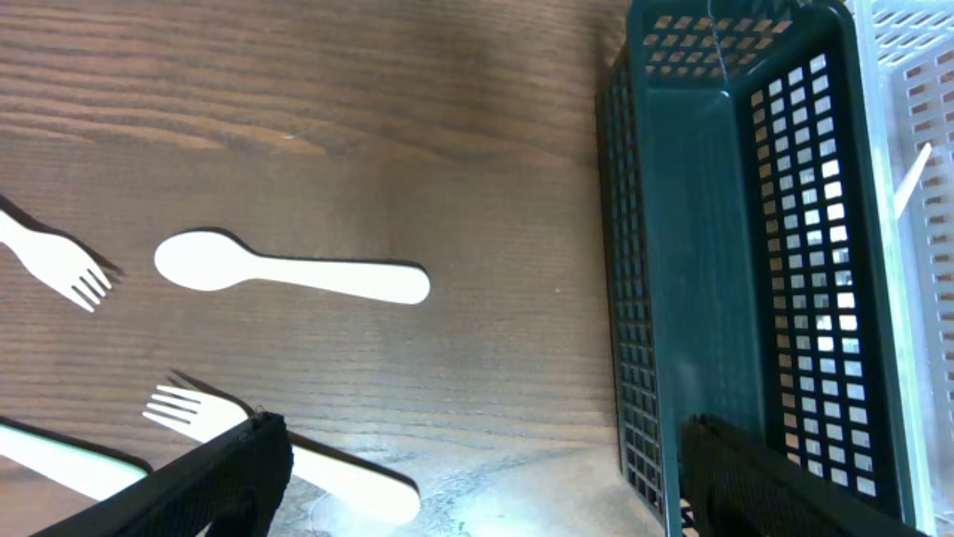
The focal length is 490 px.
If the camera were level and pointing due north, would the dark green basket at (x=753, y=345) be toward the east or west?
east
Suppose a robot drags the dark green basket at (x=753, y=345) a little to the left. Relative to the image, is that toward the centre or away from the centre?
toward the centre
